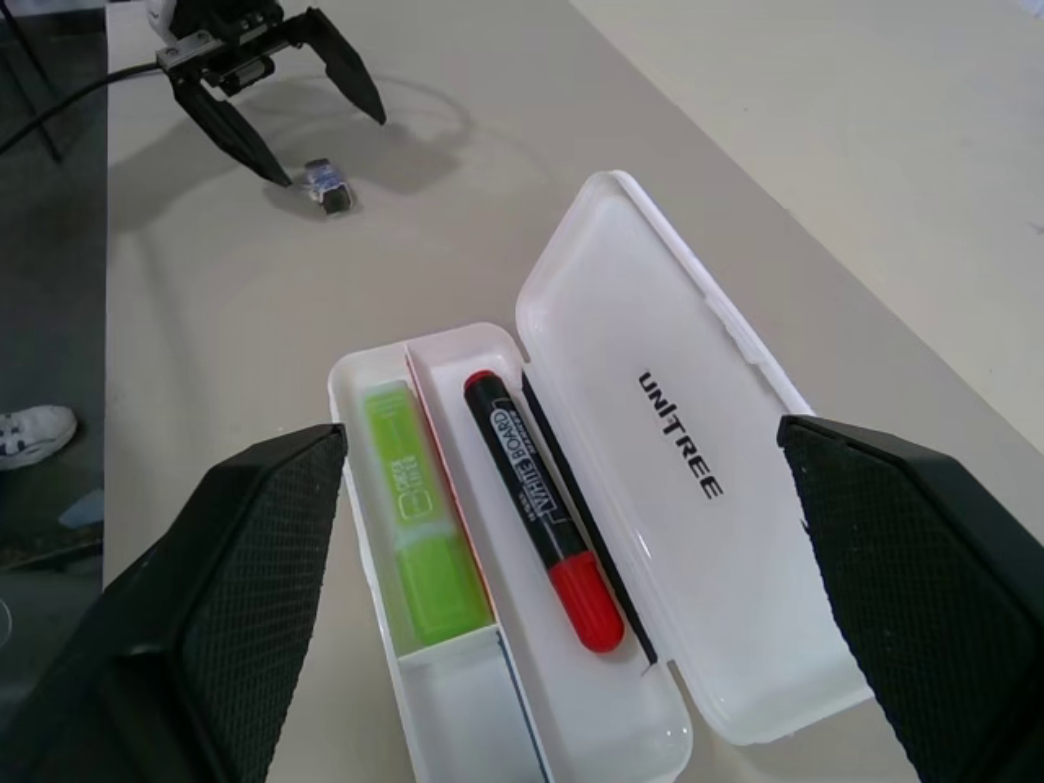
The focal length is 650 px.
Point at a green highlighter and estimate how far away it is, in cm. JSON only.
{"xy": [444, 591], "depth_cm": 22.6}
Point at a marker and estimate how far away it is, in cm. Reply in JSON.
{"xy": [571, 563], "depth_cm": 23.0}
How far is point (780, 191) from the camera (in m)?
0.400
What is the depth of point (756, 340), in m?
0.198
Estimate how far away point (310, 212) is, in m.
0.375
